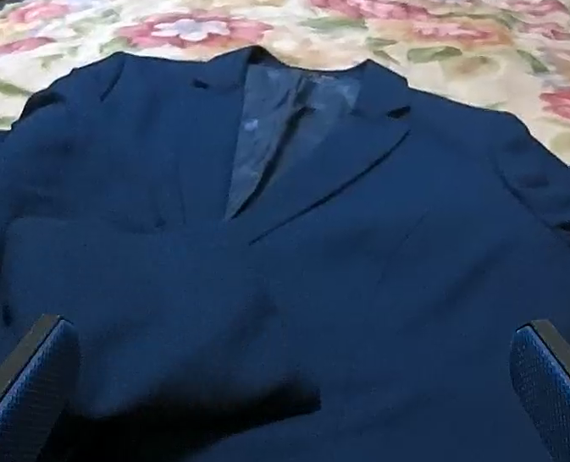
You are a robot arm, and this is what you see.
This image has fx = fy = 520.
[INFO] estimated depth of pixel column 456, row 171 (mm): 358
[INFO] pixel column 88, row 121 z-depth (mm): 355
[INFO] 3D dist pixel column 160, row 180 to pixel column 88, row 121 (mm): 70
